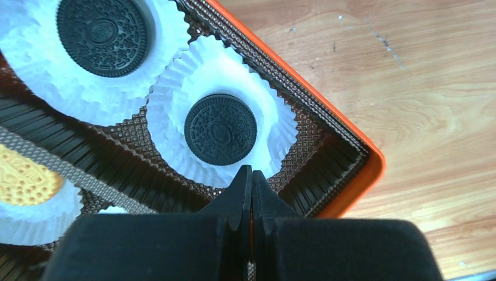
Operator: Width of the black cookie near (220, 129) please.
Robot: I'd estimate 4.5 centimeters.
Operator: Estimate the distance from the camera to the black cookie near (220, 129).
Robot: I'd say 16.0 centimeters.
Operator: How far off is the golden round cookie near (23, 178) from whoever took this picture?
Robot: The depth is 15.5 centimeters.
